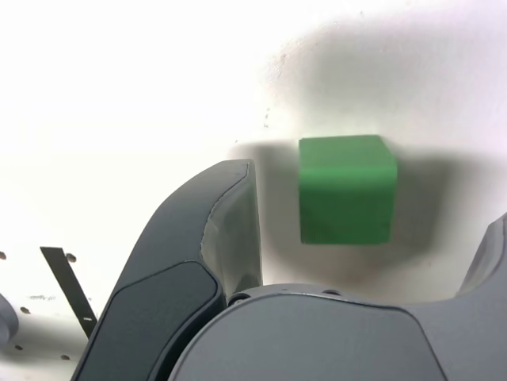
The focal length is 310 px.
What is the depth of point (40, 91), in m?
0.173
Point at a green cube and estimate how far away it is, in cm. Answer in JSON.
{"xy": [347, 172], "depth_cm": 12.7}
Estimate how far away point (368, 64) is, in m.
0.142
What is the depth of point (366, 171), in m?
0.125
